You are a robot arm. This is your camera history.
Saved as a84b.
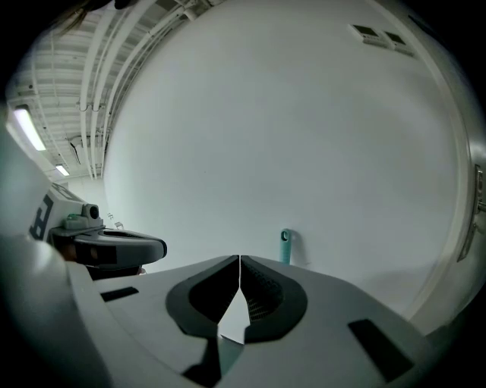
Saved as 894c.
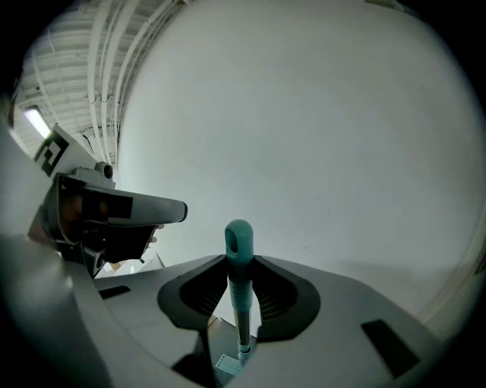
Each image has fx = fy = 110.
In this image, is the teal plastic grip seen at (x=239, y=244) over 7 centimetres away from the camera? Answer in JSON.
{"answer": true}

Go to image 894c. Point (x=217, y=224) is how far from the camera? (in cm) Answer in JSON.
{"answer_cm": 31.1}

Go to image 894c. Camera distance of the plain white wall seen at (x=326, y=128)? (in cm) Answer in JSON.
{"answer_cm": 13.3}

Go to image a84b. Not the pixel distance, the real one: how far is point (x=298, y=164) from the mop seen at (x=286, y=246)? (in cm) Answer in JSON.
{"answer_cm": 17.1}

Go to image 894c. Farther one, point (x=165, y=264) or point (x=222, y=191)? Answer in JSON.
{"answer": "point (x=165, y=264)"}

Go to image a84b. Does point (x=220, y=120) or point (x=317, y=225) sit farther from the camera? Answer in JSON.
{"answer": "point (x=220, y=120)"}

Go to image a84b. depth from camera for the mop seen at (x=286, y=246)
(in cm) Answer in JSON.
{"answer_cm": 22.4}

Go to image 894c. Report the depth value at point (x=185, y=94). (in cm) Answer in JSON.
{"answer_cm": 26.2}

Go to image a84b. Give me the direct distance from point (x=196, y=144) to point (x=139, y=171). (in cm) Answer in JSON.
{"answer_cm": 49.4}

